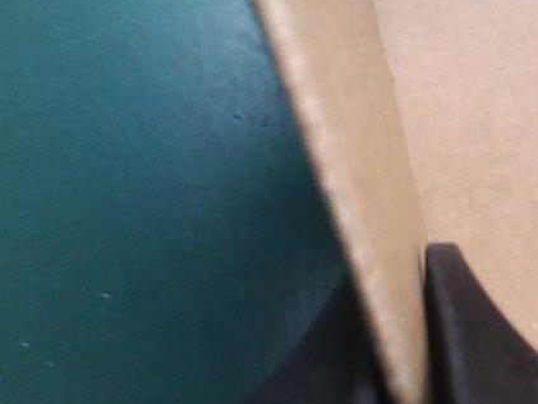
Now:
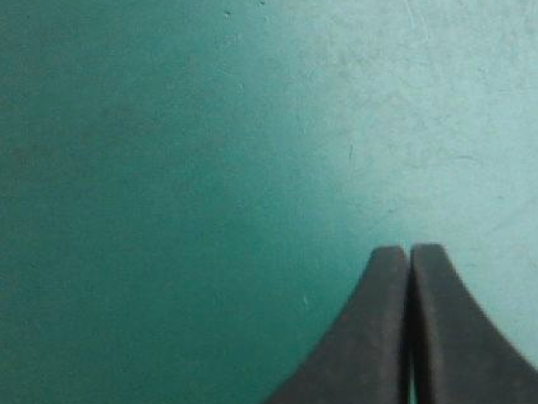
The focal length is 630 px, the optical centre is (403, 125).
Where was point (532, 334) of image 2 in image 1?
out of view
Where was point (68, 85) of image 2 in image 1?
out of view
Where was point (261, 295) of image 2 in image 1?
out of view
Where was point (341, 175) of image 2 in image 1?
out of view
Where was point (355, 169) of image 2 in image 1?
out of view
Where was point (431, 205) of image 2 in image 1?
out of view
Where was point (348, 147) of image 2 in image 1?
out of view
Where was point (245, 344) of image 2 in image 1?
out of view
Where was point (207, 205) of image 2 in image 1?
out of view
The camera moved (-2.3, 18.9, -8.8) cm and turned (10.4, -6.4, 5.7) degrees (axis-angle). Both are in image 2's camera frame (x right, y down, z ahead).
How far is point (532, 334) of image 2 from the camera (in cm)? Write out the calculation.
In image 1: out of view, so can't triangulate
Estimated depth ≈ 26.9 cm
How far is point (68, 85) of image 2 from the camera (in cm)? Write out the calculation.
In image 1: out of view, so can't triangulate
Estimated depth ≈ 28.7 cm
